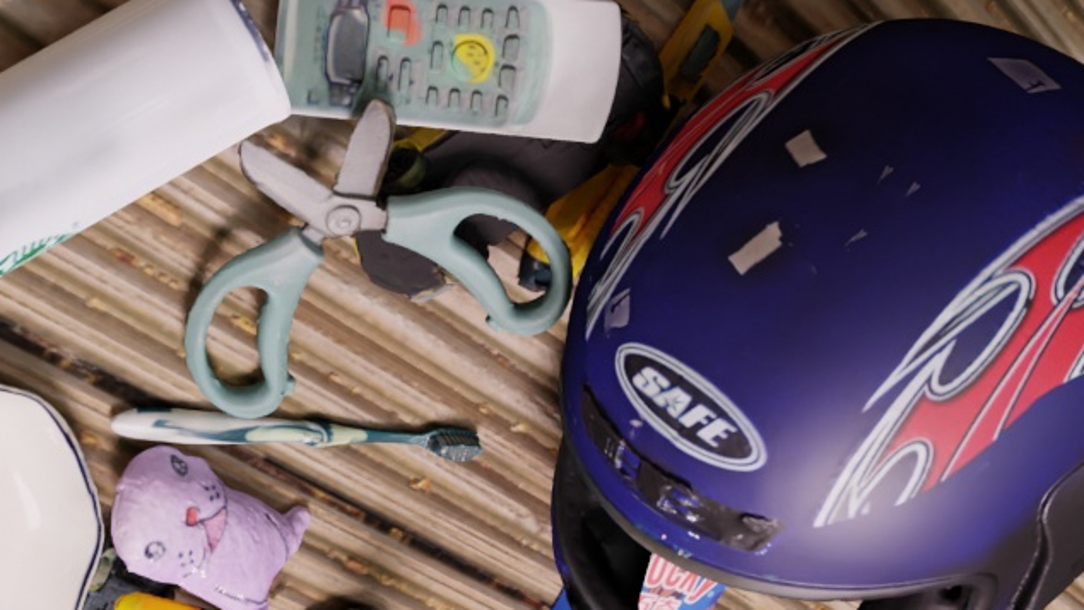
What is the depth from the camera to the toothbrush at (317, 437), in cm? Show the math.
Opposite edges: (108, 423), (481, 444)
Actual size across the view ≈ 17.3 cm
Size in pixels = √((481 − 108)² + (444 − 423)²) = 374 px
Focal length ≈ 1570 px
Depth = focal length × actual size / size in pixels = 1570 × 17.3 / 374 = 72.6 cm
